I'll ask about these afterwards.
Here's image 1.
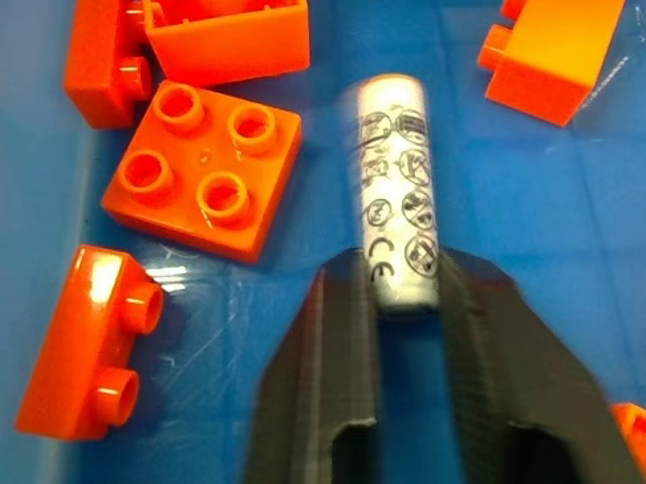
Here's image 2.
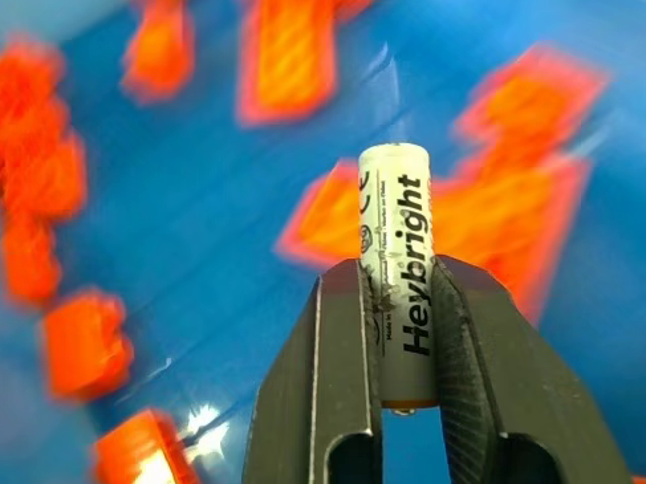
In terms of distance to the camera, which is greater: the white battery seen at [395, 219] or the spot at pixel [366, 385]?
Checking the white battery seen at [395, 219] against the spot at pixel [366, 385], the farther from the camera turns out to be the white battery seen at [395, 219].

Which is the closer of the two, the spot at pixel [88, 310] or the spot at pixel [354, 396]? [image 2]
Of the spot at pixel [88, 310] and the spot at pixel [354, 396], the shallower in depth is the spot at pixel [354, 396].

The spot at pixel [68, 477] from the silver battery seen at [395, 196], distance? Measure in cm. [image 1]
The straight-line distance between the spot at pixel [68, 477] and the silver battery seen at [395, 196] is 8.0 cm.

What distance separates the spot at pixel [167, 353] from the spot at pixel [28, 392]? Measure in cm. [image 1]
A string stretched from the spot at pixel [167, 353] to the spot at pixel [28, 392] would measure 2.5 cm.

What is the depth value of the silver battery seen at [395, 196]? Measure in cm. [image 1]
The camera sees the silver battery seen at [395, 196] at a depth of 10.3 cm.

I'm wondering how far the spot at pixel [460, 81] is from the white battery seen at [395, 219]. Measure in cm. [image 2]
Measured point to point, the white battery seen at [395, 219] and the spot at pixel [460, 81] are 12.2 cm apart.

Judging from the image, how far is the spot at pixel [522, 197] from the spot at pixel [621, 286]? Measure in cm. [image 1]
Measured point to point, the spot at pixel [522, 197] and the spot at pixel [621, 286] are 2.7 cm apart.

